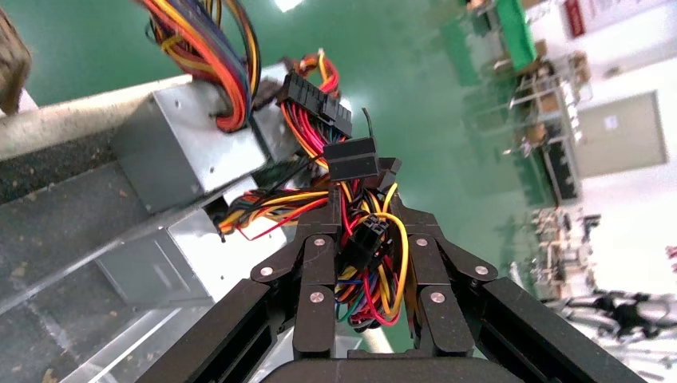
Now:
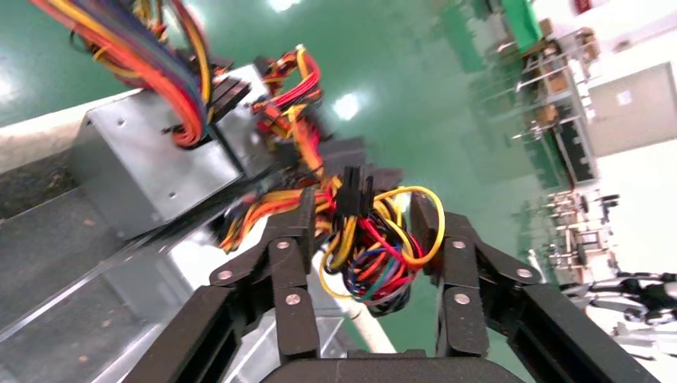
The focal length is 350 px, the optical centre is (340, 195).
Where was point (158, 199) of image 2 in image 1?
[200, 173]
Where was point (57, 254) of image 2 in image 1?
[95, 218]
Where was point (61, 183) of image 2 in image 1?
[101, 156]
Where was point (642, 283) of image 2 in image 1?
[616, 301]
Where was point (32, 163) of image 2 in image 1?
[88, 135]
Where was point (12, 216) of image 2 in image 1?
[60, 181]
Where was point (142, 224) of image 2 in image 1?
[174, 197]
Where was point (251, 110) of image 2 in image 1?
[282, 104]
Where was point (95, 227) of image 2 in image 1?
[128, 197]
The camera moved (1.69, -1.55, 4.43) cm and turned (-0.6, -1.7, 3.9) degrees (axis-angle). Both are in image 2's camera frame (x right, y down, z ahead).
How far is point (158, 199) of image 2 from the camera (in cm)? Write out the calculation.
Same point in image 1: (200, 173)
Lens distortion: small
Without the rotation = (200, 173) rotated by (0.6, 1.7, -3.9) degrees = (211, 179)
Disparity in x = 211 − 158 = 53 px
Pixels from centre = 211 − 340 = -129 px
Depth = (focal length × move right − pixels from centre × move ahead) / disparity = (350 × 1.69 − (-129) × 4.43) / 53 = (591.5 − (-571.47)) / 53 = 1162.97 / 53 = 21.9 cm
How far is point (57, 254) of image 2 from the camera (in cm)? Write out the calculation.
Same point in image 1: (95, 218)
Lens distortion: small
Without the rotation = (95, 218) rotated by (0.6, 1.7, -3.9) degrees = (112, 230)
Disparity in x = 112 − 57 = 55 px
Pixels from centre = 112 − 340 = -228 px
Depth = (focal length × move right − pixels from centre × move ahead) / disparity = (350 × 1.69 − (-228) × 4.43) / 55 = (591.5 − (-1010.04)) / 55 = 1601.54 / 55 = 29.1 cm
